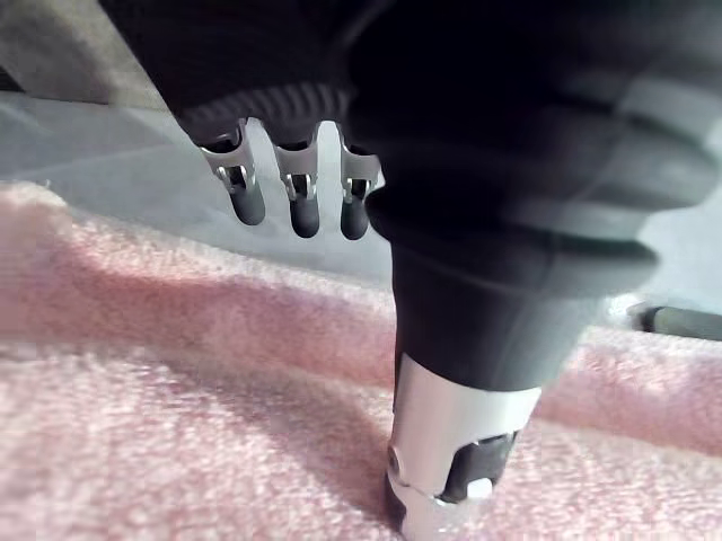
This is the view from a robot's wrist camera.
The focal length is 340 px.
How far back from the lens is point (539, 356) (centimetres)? 6.1 cm
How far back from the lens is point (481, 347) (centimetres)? 5.9 cm
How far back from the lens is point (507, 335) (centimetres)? 5.7 cm
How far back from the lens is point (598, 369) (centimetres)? 13.5 cm
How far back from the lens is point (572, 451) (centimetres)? 10.9 cm
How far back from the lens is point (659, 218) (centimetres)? 18.1 cm
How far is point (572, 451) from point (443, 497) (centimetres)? 5.8 cm
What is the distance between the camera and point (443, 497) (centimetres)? 7.7 cm
